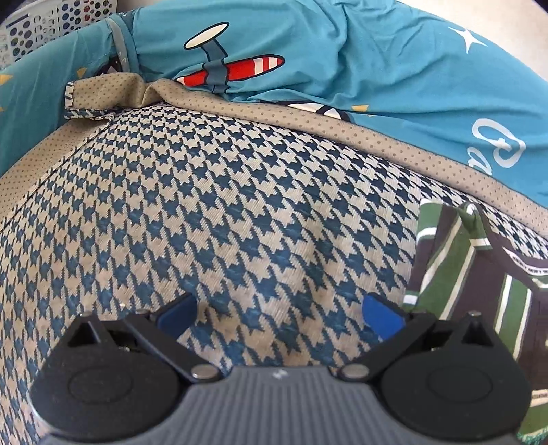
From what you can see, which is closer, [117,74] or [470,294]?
[470,294]

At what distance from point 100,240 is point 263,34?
28.9cm

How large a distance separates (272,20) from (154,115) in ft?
0.64

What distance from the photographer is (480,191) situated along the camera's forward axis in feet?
0.70

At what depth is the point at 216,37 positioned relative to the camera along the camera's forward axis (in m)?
0.26

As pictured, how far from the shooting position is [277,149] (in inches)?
9.34

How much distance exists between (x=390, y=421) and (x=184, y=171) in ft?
0.75

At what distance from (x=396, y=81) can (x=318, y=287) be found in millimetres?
232

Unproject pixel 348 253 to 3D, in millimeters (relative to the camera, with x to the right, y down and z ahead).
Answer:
(48, 12, 175)

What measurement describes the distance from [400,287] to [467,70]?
0.814 ft

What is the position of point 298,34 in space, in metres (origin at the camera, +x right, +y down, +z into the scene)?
(0.021, -0.232, 0.226)

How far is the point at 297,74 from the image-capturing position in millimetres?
251

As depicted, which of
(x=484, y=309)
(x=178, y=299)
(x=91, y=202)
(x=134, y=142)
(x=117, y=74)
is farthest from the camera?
(x=117, y=74)

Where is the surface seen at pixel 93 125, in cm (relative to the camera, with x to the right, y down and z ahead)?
(-27.6, -16.3, 27.6)

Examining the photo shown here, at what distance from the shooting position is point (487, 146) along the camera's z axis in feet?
0.68

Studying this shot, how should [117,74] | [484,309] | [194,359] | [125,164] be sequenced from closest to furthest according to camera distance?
[194,359] → [484,309] → [125,164] → [117,74]

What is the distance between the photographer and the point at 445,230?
0.16m

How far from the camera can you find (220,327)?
143 millimetres

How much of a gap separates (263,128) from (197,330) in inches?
8.55

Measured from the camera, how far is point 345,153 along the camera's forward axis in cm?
24.4

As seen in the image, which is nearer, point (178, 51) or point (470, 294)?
point (470, 294)

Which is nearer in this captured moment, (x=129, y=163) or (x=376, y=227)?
(x=376, y=227)

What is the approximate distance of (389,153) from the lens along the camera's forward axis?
9.43 inches
